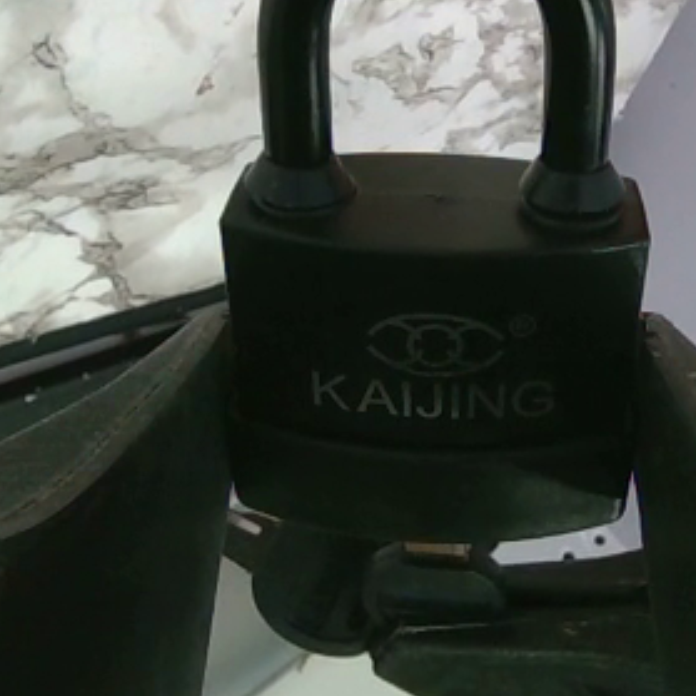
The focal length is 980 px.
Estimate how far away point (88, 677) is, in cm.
8.2
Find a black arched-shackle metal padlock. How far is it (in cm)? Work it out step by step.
Pixel: (437, 305)
Endpoints: (233, 199), (639, 199)
Apparent span = 639 − 233 = 406 px
True span ≈ 5.0 cm
Distance from the camera = focal length × true span ÷ apparent span = 980 × 5.0 ÷ 406 = 12.1 cm
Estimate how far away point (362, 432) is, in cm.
12.5
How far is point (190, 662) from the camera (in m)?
0.110
